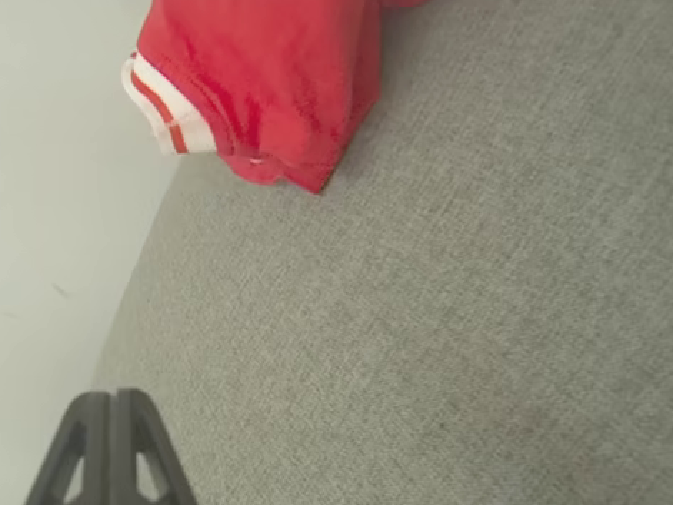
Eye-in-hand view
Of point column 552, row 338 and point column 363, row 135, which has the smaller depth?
Point column 552, row 338.
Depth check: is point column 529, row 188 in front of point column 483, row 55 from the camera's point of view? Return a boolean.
True
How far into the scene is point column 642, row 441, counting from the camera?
About 15.1 centimetres.
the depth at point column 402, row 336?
About 20.9 centimetres.
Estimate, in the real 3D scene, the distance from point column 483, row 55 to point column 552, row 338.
About 9.1 centimetres.
